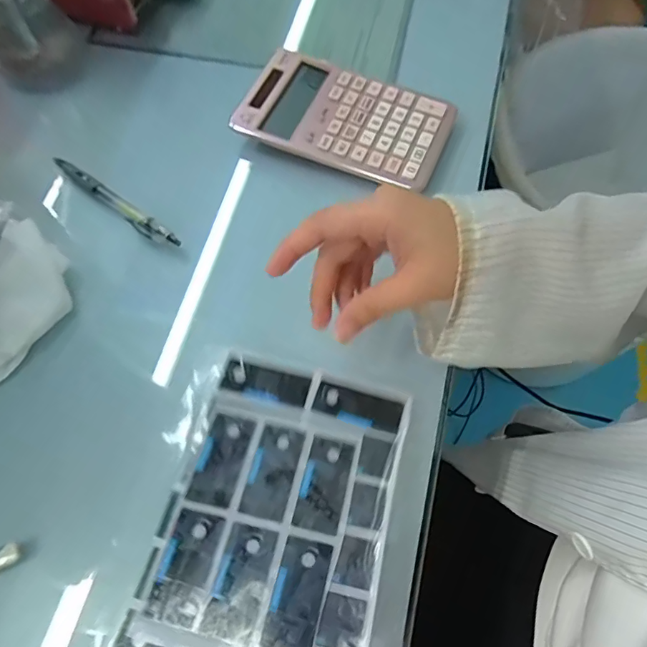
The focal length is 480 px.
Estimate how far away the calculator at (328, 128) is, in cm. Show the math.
Edge pixels: (247, 93), (440, 156)
Physical size across the view ≈ 17.9 cm
Size in pixels = √((440 - 247)² + (156 - 93)²) = 203 px
Distance = focal length × physical size / size in pixels = 480 × 17.9 / 203 = 42.3 cm
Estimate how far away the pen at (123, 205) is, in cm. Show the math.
Edge pixels: (53, 159), (180, 247)
Physical size across the view ≈ 12.6 cm
Size in pixels = √((180 - 53)² + (247 - 159)²) = 155 px
Distance = focal length × physical size / size in pixels = 480 × 12.6 / 155 = 39.0 cm
